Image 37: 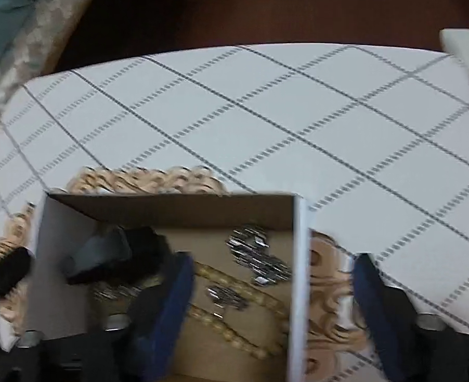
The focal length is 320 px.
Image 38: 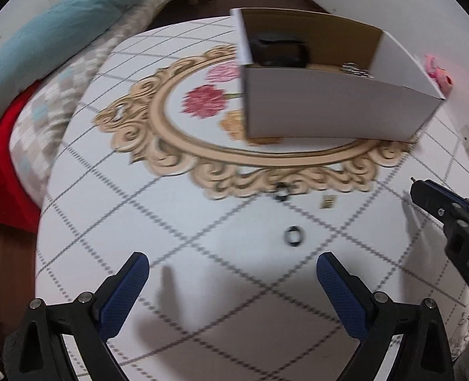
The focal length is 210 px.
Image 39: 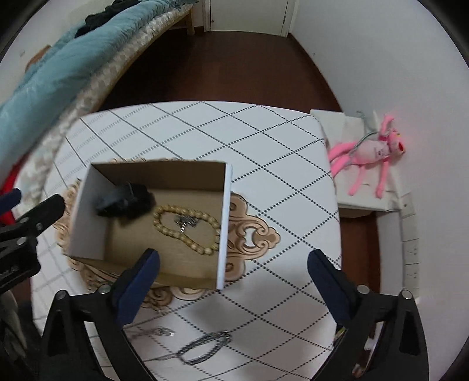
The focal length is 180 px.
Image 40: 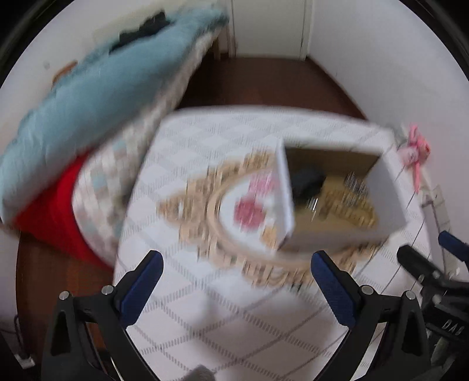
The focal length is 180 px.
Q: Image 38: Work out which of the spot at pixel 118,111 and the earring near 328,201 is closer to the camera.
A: The earring near 328,201
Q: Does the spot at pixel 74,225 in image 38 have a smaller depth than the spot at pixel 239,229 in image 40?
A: Yes
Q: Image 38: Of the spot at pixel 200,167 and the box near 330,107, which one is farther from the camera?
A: The spot at pixel 200,167
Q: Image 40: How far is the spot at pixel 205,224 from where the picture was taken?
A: Roughly 9.2 inches
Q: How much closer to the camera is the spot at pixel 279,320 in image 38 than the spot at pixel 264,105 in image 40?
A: 36.9 inches
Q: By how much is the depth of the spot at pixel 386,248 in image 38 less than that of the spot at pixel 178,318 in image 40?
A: 2.2 inches
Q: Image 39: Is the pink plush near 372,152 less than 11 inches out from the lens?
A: No
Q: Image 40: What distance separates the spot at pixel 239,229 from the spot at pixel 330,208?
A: Roughly 5.3 inches
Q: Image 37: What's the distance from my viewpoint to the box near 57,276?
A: Roughly 7.8 inches
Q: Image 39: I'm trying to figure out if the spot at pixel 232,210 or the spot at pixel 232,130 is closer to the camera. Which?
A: The spot at pixel 232,210
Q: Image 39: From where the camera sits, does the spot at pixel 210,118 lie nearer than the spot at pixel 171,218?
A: No
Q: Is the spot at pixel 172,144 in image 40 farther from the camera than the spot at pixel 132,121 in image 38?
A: Yes
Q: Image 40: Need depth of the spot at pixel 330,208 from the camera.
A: Roughly 9.2 inches
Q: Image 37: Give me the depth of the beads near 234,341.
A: Roughly 7.7 inches
